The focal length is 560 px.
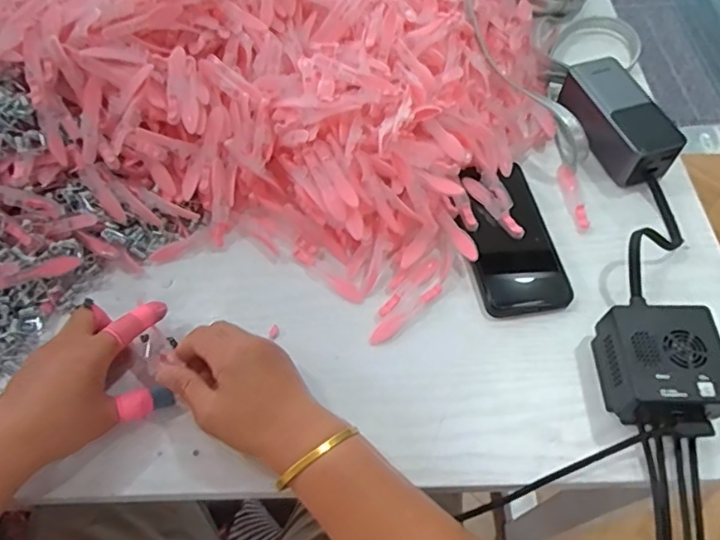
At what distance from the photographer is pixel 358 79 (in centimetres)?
53.3

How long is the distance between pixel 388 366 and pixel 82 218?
0.927 ft

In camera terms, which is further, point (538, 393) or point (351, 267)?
point (351, 267)

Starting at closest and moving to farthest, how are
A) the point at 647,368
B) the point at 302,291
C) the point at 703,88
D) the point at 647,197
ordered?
1. the point at 647,368
2. the point at 302,291
3. the point at 647,197
4. the point at 703,88

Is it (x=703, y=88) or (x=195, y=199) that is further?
(x=703, y=88)

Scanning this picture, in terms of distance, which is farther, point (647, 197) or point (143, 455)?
point (647, 197)

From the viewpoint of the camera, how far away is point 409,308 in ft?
1.552

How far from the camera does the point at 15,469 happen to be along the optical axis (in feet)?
1.171

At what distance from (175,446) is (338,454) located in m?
0.133

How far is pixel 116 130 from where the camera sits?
48.1 cm

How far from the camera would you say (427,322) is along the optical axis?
0.470 meters

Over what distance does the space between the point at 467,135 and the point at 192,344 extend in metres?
0.314

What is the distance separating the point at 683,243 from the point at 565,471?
24.8 centimetres

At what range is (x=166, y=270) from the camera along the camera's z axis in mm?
494

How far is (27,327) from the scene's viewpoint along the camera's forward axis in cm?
44.7

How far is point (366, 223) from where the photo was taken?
0.484 m

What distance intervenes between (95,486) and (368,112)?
0.383 meters

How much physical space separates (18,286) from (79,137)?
5.30 inches

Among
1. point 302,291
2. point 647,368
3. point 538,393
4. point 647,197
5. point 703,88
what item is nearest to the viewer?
point 647,368

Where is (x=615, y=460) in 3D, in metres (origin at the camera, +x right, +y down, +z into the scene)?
(0.185, 0.139, 0.412)

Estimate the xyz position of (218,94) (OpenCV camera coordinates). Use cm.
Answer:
(-13.2, -16.4, 51.9)

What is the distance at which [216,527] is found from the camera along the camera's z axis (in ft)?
2.093

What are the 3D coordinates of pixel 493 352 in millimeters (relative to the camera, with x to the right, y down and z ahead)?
(108, 67, 459)
